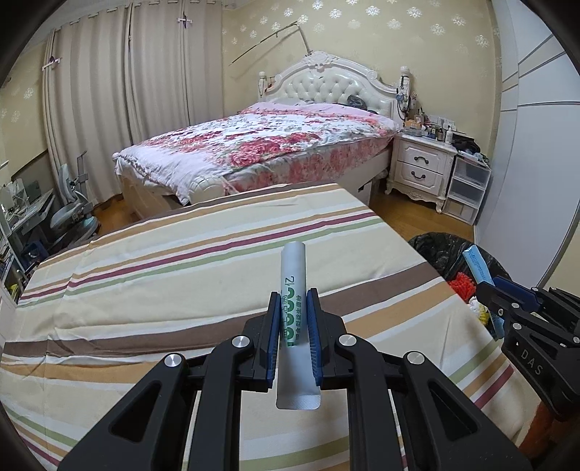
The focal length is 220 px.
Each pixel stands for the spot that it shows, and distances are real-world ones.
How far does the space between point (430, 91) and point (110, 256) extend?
237.5 centimetres

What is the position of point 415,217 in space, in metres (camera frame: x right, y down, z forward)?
(0.934, -0.199, 1.515)

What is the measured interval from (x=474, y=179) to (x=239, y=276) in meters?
1.90

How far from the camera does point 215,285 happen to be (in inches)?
9.43

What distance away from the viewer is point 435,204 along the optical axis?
65.57 inches

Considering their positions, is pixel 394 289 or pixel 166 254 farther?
pixel 166 254

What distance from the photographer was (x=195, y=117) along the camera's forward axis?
95.94 inches

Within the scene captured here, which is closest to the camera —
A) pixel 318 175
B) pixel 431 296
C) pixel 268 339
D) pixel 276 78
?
pixel 268 339

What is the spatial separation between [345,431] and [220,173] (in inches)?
23.86

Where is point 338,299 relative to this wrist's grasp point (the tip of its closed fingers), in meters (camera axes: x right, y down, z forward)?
(0.047, 0.023, 0.089)

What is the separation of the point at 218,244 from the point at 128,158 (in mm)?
1251

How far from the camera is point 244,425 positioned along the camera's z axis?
125 millimetres

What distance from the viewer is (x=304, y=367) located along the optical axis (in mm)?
89

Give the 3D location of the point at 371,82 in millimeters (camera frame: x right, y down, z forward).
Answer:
(750, -1554, 1633)

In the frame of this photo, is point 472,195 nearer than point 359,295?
No

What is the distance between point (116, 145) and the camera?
5.759 feet

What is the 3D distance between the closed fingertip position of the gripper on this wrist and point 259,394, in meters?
0.09

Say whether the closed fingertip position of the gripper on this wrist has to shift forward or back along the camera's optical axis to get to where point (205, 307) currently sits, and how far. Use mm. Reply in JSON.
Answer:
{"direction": "forward", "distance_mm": 86}

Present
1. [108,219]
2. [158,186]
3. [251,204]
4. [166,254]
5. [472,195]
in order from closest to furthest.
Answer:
[166,254] < [251,204] < [158,186] < [472,195] < [108,219]

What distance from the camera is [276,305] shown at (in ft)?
0.35

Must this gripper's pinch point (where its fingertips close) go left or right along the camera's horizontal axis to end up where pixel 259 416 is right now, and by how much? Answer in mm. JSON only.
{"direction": "left", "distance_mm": 26}

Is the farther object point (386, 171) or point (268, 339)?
point (386, 171)

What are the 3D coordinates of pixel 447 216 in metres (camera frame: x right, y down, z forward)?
(1.302, -0.231, 1.540)

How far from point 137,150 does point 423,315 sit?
1450 mm

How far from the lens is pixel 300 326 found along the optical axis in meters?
0.10

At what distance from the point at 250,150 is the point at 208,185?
0.27 metres

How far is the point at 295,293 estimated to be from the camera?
0.11m
